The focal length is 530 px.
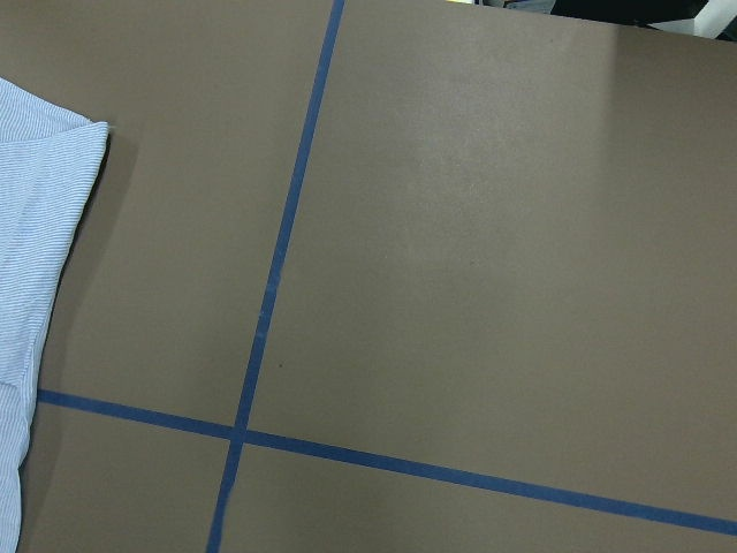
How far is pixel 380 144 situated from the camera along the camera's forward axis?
45.5 centimetres

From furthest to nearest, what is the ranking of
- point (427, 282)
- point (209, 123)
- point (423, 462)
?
point (209, 123), point (427, 282), point (423, 462)

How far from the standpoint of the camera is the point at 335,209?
1.459ft

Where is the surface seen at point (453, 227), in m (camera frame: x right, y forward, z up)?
(0.069, 0.439, 0.039)

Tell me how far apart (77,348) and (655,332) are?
460 mm

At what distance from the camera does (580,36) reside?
470 mm

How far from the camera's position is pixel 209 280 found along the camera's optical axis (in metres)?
0.436

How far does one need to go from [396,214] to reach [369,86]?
0.119 m

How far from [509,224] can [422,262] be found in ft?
0.259

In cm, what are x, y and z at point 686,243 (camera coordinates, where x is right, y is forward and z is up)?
(25.7, 43.1, 2.5)

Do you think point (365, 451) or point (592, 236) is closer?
point (365, 451)

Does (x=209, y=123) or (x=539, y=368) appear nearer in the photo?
(x=539, y=368)

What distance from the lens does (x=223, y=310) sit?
431 mm

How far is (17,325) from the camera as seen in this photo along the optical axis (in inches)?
16.54

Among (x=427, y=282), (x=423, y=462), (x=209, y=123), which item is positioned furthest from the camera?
(x=209, y=123)

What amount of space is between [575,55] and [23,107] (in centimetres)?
49.0

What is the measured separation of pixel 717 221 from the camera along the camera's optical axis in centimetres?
43.4

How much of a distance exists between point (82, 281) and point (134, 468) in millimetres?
157

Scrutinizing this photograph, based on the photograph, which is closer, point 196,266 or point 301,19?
point 196,266

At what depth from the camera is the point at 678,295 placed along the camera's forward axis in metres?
0.423

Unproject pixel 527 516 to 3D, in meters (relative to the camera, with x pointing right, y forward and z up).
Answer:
(0.117, 0.393, -0.179)

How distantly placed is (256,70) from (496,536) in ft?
1.405

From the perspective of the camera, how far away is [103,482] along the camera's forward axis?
406 millimetres
